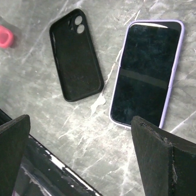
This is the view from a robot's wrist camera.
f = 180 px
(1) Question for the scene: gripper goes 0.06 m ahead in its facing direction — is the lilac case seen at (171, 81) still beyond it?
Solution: Yes
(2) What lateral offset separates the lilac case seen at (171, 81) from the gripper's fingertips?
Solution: 0.112 m right
